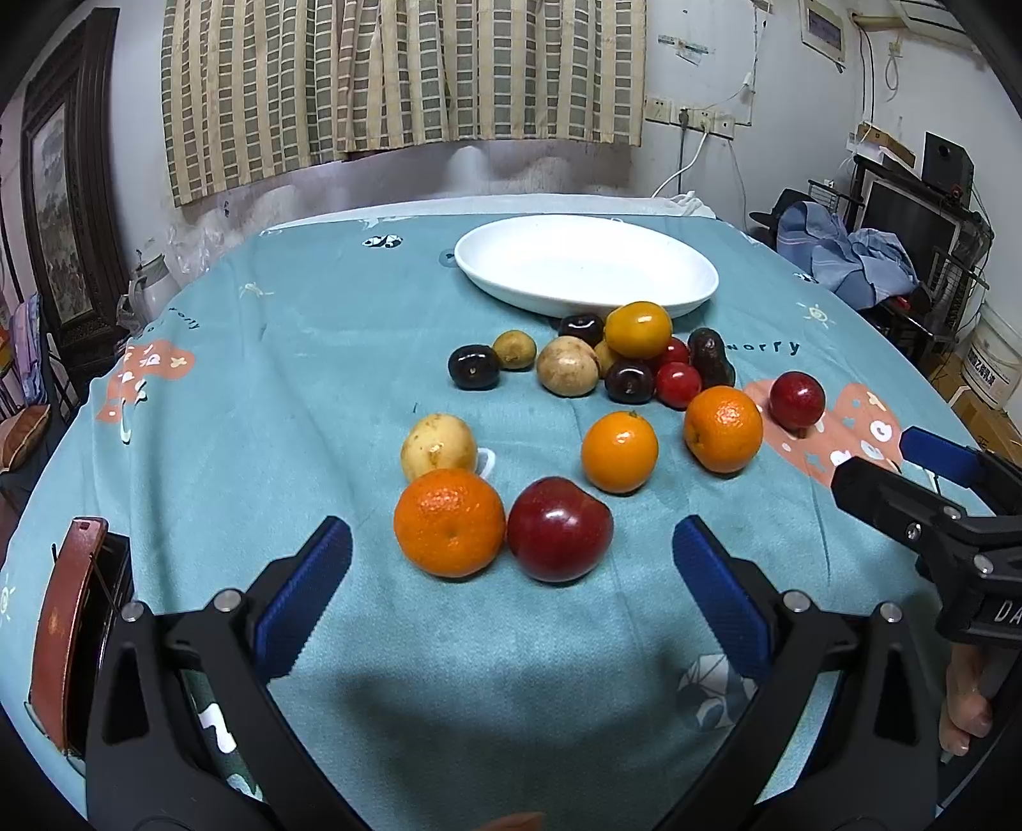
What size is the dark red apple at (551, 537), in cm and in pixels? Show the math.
Actual size ≈ 3.9 cm
Edge pixels: (527, 573), (584, 491)
Size in pixels = √((584 - 527)² + (573 - 491)²) = 100 px
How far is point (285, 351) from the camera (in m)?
0.28
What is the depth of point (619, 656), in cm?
12.4
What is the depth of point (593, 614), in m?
0.14
